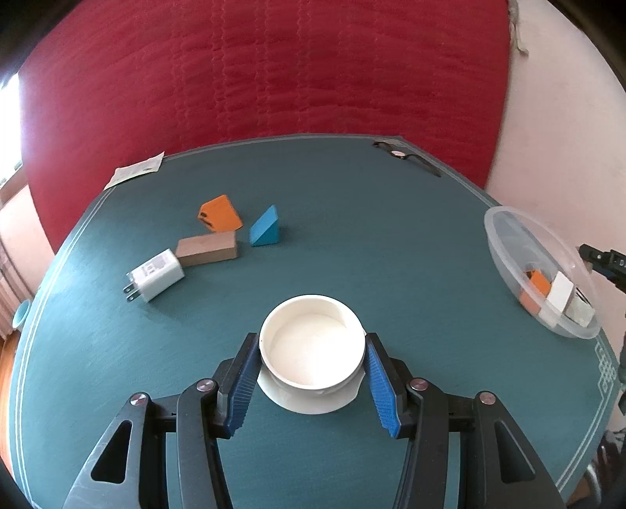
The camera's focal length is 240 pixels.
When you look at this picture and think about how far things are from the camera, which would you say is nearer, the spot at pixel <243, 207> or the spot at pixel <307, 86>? the spot at pixel <243, 207>
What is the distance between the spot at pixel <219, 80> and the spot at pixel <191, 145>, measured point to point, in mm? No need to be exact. 178 millimeters
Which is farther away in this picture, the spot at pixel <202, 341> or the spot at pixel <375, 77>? the spot at pixel <375, 77>
